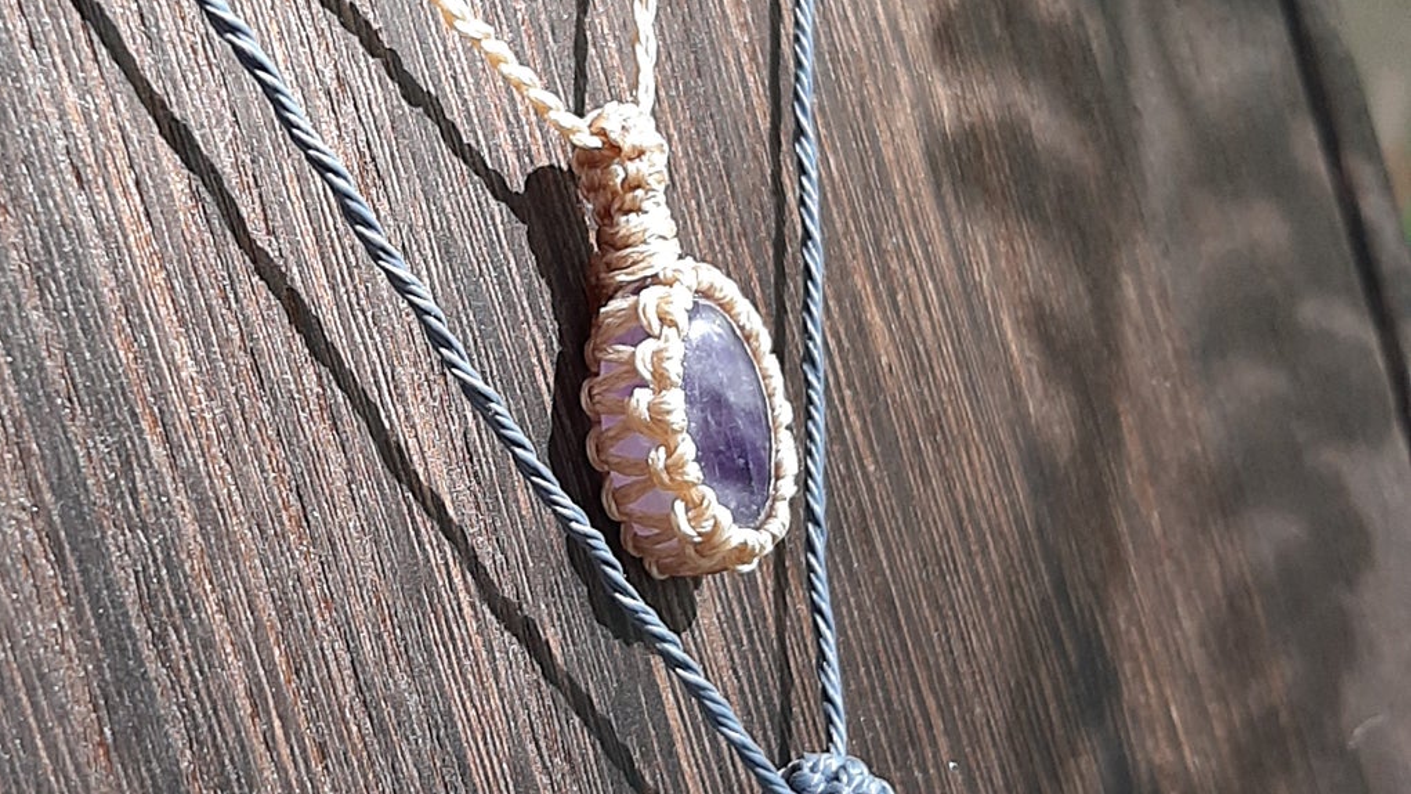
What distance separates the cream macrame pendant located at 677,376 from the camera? roughly 25.7 centimeters
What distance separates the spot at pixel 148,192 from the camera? roughly 23.3 centimeters
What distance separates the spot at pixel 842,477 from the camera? roughly 28.7 centimeters
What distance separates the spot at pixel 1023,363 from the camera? roughly 31.3 centimeters
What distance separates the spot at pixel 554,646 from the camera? roughly 25.3 centimeters
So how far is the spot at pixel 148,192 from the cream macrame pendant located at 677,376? roughly 4.7 centimeters
